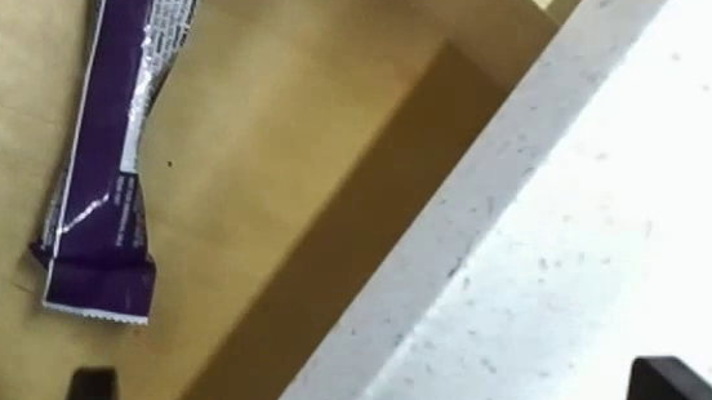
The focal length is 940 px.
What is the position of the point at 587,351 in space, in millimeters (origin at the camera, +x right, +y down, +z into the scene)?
(62, 42, 267)

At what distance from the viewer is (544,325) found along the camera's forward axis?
0.260 meters

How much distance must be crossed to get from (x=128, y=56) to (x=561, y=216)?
16.4 cm

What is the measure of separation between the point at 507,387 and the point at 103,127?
16.8cm

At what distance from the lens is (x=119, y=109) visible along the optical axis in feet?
1.095

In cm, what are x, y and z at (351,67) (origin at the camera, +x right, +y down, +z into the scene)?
(-0.3, -5.3, 39.1)

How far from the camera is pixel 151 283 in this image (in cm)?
34.9

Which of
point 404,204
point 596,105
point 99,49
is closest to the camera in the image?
point 596,105

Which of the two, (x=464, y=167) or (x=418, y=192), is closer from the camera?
(x=464, y=167)

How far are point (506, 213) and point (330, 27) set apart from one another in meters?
0.160

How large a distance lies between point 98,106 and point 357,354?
0.456 ft

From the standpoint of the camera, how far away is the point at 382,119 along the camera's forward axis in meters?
0.399

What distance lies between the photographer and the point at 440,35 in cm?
40.2

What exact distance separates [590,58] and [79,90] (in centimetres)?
18.5

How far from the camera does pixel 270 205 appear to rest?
38.8 centimetres

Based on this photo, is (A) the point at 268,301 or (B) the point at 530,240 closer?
(B) the point at 530,240

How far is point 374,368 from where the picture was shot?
247 mm

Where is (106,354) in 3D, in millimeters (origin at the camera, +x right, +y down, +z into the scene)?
(-102, 63, 372)

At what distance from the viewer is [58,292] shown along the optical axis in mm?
336

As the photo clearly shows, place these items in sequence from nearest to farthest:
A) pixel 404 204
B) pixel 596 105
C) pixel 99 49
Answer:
pixel 596 105 < pixel 99 49 < pixel 404 204

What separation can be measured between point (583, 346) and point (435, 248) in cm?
4.8

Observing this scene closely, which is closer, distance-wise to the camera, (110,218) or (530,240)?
(530,240)

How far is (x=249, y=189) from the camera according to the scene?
0.384 meters
